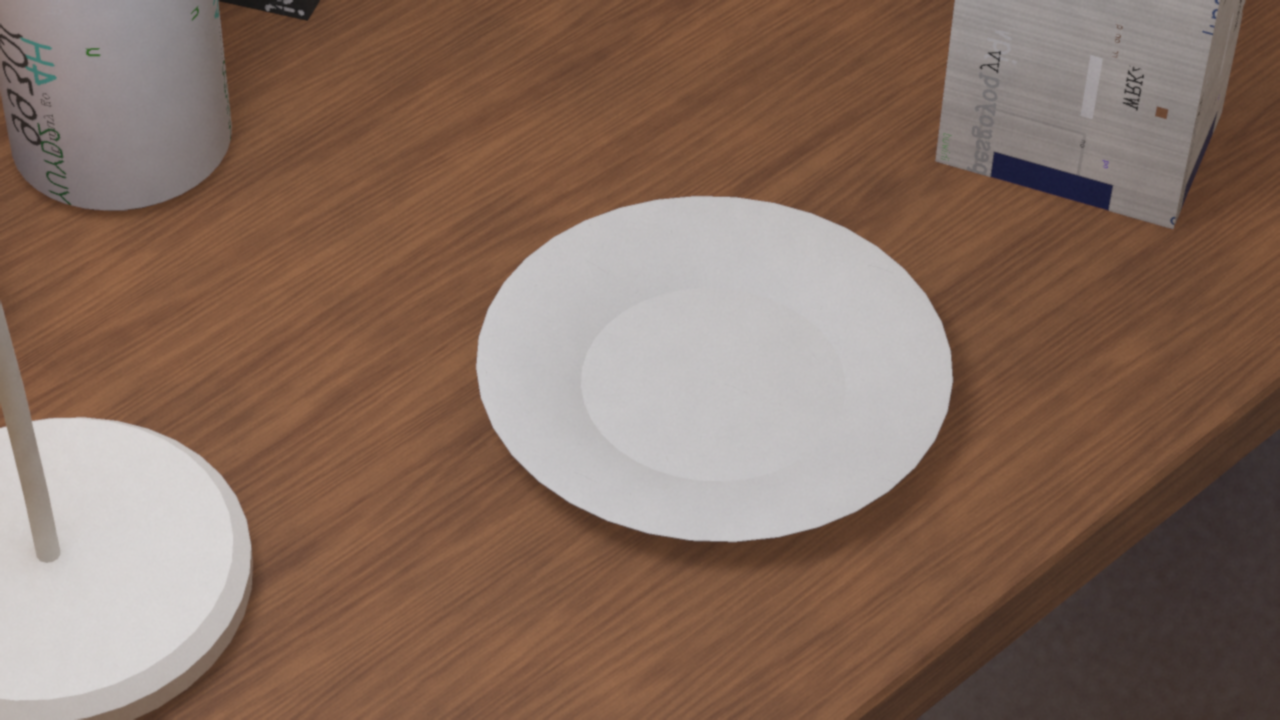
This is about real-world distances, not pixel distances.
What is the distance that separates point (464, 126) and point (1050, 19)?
0.705ft

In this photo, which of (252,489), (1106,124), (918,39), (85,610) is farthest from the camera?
(918,39)

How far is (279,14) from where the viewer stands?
1.11 metres

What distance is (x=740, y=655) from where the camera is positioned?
2.977ft

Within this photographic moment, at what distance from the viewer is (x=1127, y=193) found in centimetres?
103.6

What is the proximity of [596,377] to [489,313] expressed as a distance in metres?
0.04

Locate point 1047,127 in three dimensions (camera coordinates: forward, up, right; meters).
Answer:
(1.030, 0.080, 0.140)

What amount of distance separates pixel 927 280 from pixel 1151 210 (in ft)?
0.28

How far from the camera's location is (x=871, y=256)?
1007 mm

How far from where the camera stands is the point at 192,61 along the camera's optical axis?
1.00 m

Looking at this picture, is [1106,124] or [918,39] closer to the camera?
[1106,124]

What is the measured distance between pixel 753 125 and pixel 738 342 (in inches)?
4.44

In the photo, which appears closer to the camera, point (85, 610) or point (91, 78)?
point (85, 610)

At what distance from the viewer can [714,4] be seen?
1.12 m

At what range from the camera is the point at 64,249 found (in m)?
1.02

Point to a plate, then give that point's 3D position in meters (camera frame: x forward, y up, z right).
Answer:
[714, 368], at (0.984, -0.003, 0.025)

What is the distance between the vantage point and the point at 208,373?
984 millimetres

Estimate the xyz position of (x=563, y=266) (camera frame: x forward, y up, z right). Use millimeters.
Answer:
(1003, 31, -26)
